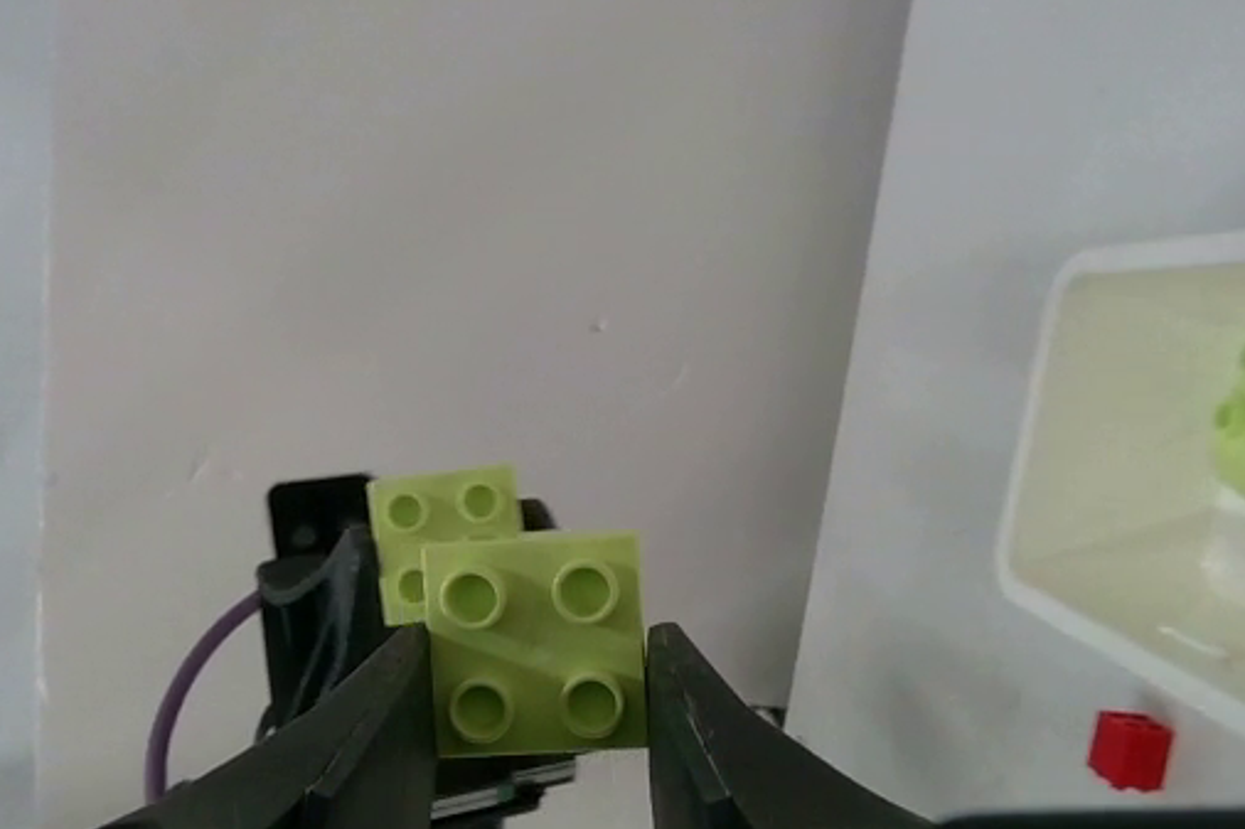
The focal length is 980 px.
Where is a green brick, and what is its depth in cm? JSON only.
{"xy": [535, 613], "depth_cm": 14.1}
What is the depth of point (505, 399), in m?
0.701
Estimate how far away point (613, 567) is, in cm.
14.1
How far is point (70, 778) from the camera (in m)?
0.733
